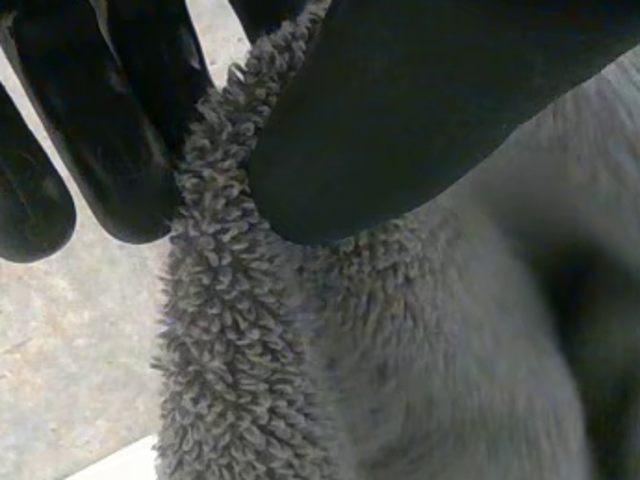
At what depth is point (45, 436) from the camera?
69.2 cm

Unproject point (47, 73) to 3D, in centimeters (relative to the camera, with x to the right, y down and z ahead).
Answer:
(-4.8, -3.0, 12.5)

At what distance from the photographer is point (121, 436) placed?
726 mm

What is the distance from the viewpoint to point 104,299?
71.5 centimetres

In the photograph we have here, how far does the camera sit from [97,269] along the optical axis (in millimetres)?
710

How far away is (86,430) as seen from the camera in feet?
2.329

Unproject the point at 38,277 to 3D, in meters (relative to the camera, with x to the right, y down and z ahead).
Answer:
(-0.275, 0.036, 0.684)

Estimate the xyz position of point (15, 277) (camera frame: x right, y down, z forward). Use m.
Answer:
(-0.294, 0.036, 0.674)

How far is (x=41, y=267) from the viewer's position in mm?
685

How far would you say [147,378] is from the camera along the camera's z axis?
73.7 cm

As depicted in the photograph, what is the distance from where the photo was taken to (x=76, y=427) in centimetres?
70.6

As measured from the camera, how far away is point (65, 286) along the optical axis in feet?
2.284
